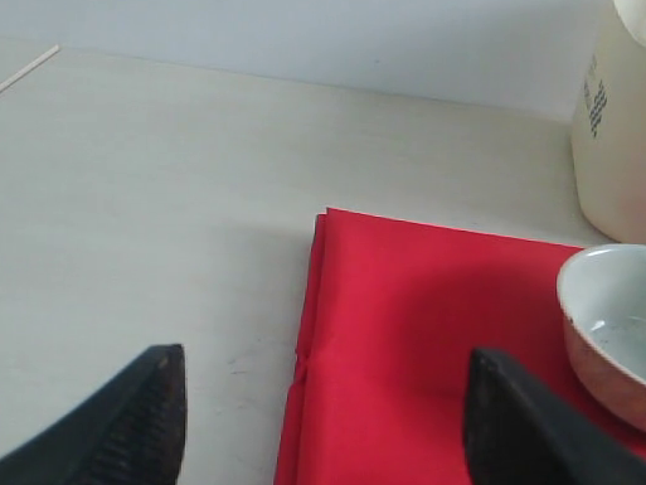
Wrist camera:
### How far is the spot at pixel [346, 407] from me, looking through this camera, in cm?
Approximately 30.8 cm

### Relative to the camera, is the spot at pixel [228, 86] nearer than the spot at pixel [631, 179]?
No

### Is the spot at pixel [466, 475] farther from the camera than the spot at pixel [442, 325]?
No

### I need the actual distance from the spot at pixel [631, 179] to the spot at pixel [91, 202], not the on-screen one. I need it in cm.
Approximately 38.7 cm

### What distance separates the spot at pixel [91, 202] from the camera, in cm?
Approximately 45.8 cm

